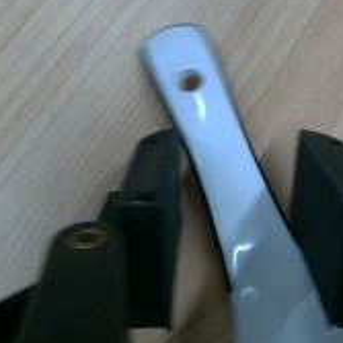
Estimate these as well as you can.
Q1. Tell which is farther away: pixel [62, 140] or pixel [309, 220].
A1. It would be pixel [62, 140].

Q2. I'd like to know the distance between the white ceramic spoon @ [245, 224] and pixel [62, 140].
A2. It's about 54mm.

Q3. I'm trying to figure out if pixel [272, 23] or the white ceramic spoon @ [245, 224] is closer to the camera. Which?
A3. It's the white ceramic spoon @ [245, 224].

Q4. What's the distance to pixel [263, 185] from the camera position?
A4. It's roughly 93mm from the lens.

Q5. What depth would a depth sensor at the camera report for pixel [249, 136]?
A5. 114mm from the camera.

Q6. What's the camera's distance to pixel [239, 134]?
A6. The camera is 95mm from pixel [239, 134].

